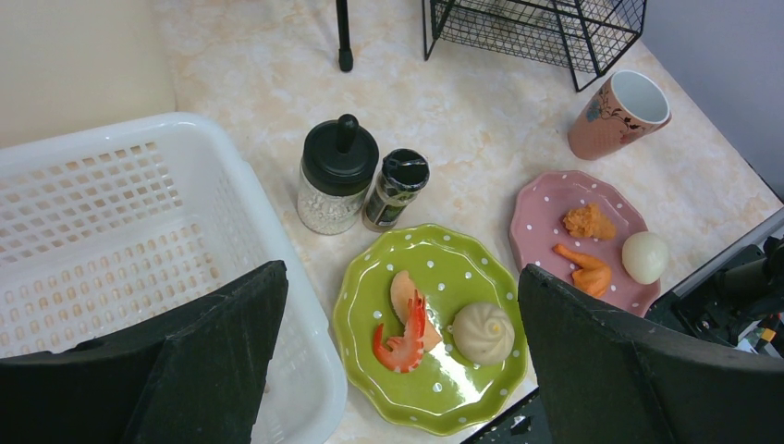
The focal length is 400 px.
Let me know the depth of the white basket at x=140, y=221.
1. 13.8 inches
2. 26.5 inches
1. 13.8 inches

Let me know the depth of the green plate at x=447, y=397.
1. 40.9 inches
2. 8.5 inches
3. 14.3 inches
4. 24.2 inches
3. 14.3 inches

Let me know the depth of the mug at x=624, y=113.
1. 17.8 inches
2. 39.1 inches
1. 17.8 inches

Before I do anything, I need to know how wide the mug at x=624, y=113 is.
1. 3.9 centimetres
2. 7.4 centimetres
2. 7.4 centimetres

